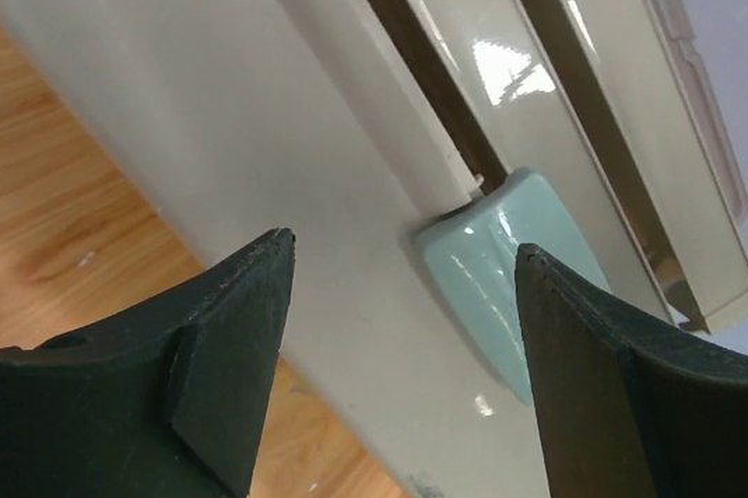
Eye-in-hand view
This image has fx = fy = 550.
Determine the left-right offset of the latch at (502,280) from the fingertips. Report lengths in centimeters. 3.6cm to the right
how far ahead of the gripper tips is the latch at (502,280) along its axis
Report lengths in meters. 0.019m
